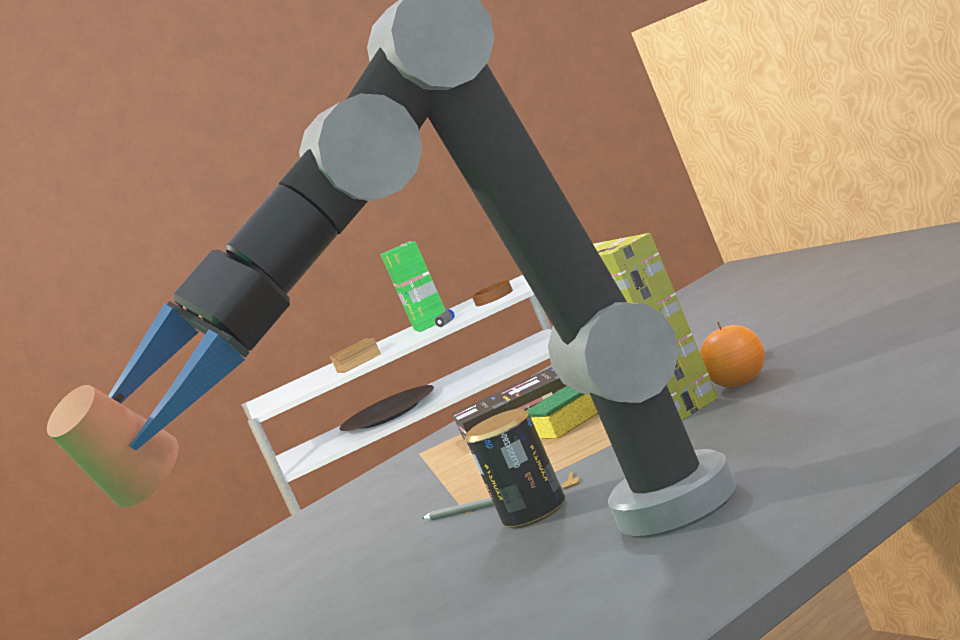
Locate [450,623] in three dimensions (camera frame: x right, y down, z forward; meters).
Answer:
(-0.028, 0.283, 1.318)

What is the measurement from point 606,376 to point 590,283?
8.6 centimetres

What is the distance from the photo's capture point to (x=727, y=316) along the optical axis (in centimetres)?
204.1

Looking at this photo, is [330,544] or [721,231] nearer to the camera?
[330,544]

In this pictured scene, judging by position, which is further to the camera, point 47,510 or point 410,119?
point 47,510

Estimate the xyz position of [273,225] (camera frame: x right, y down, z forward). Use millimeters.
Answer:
(-178, -82, 1220)

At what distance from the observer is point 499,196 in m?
1.270

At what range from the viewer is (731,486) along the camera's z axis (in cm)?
132.6

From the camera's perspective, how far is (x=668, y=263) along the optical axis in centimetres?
495.3

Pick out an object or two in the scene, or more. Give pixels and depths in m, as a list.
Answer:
- pen (459,509): 1.642 m
- sponge (561,413): 1.789 m

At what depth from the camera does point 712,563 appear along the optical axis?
119.5 centimetres

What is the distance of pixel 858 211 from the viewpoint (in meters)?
2.147

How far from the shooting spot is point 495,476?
149.1cm

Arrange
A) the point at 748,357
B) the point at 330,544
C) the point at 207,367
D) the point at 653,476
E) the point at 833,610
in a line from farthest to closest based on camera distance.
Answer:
the point at 833,610
the point at 330,544
the point at 748,357
the point at 653,476
the point at 207,367

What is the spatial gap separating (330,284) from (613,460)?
319.0 cm

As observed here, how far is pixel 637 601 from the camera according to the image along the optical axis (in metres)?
1.184

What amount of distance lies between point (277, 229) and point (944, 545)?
1.504 meters

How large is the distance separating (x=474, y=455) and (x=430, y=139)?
3.332 metres
